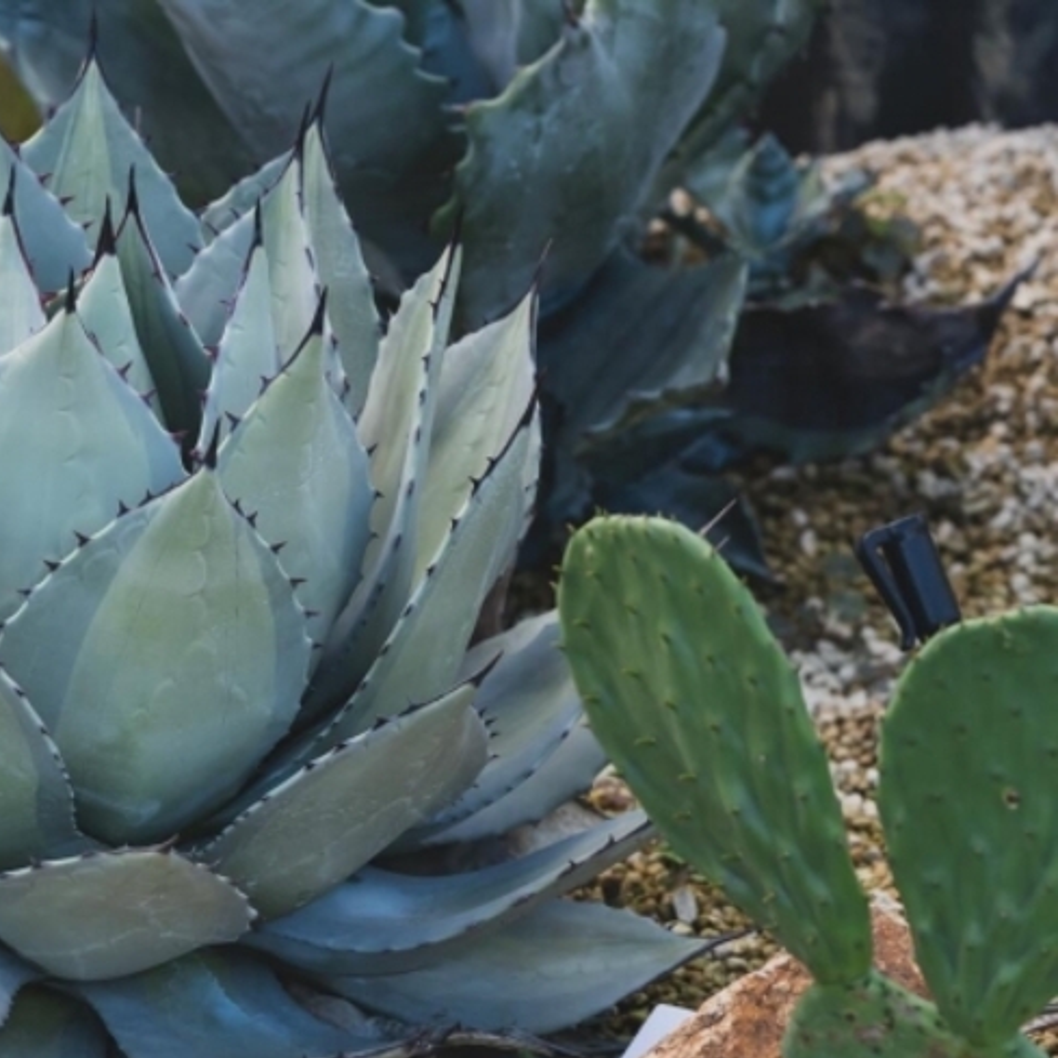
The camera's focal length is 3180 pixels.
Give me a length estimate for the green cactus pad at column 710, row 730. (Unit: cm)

About 16.3cm.

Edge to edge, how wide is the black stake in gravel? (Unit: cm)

About 2.5cm.

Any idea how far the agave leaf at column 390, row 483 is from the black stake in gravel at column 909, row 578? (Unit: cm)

About 20.3cm.

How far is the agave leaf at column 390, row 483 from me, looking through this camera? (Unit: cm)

About 122.9cm.

